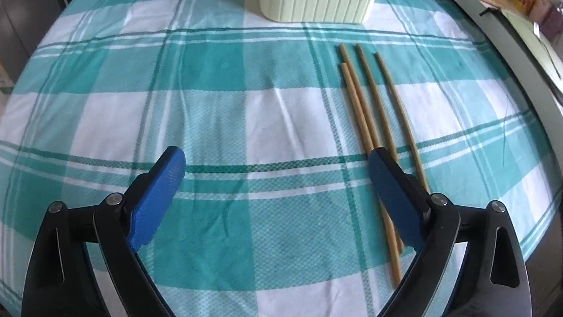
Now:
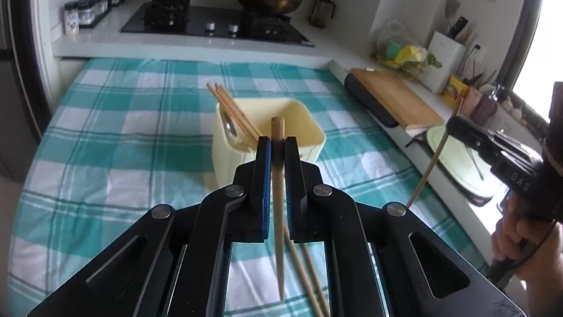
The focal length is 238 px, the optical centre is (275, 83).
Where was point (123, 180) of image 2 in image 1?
[146, 9]
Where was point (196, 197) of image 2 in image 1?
[232, 17]
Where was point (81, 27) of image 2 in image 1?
out of view
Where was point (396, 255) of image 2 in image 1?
on the gripper
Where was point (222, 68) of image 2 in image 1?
out of view
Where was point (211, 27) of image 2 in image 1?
out of view
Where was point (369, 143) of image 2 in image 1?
[439, 6]
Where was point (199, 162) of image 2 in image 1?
out of view
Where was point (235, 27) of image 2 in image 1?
out of view
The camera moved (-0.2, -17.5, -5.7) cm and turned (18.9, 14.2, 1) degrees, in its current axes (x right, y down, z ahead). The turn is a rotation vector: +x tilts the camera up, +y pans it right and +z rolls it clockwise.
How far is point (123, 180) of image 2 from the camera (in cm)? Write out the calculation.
Match in image 1: (146, 9)
Lens distortion: too large to triangulate
Estimated depth ≈ 32.1 cm
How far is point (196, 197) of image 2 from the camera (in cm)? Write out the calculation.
Match in image 1: (232, 17)
Lens distortion: too large to triangulate
Estimated depth ≈ 34.6 cm
